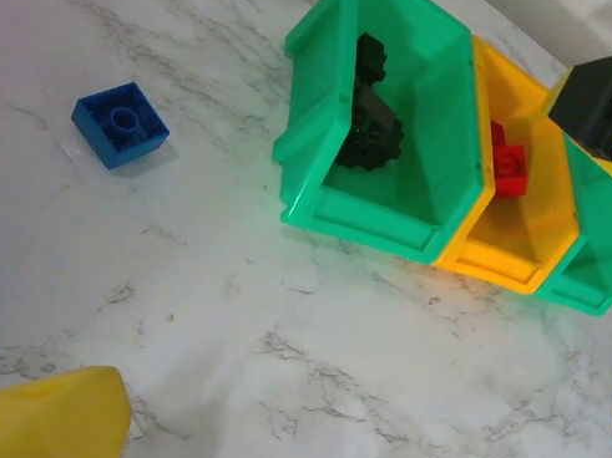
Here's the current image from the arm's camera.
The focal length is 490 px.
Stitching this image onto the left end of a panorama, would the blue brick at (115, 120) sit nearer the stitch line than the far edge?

No.

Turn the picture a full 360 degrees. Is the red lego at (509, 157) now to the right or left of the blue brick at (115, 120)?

Right.

